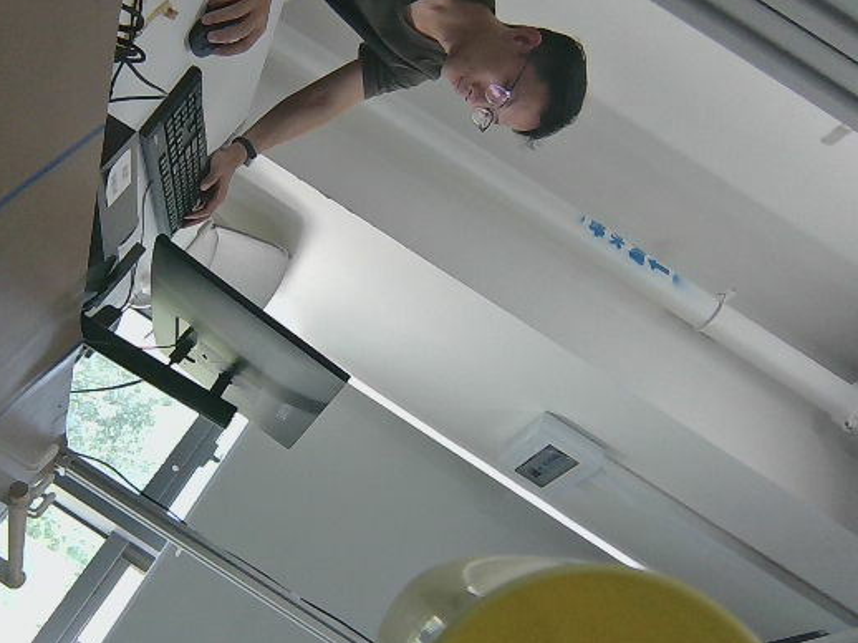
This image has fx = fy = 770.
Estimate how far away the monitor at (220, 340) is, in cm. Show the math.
Physical size ≈ 31.5 cm
Edges: (151, 288), (319, 414)
Size in the image = √((319 - 151)² + (414 - 288)²) = 210 px
Depth = focal length · physical size / size in the image = 770 · 31.5 / 210 = 115.5 cm
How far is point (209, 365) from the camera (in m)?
1.26
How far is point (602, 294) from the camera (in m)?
2.48
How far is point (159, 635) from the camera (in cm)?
232.7
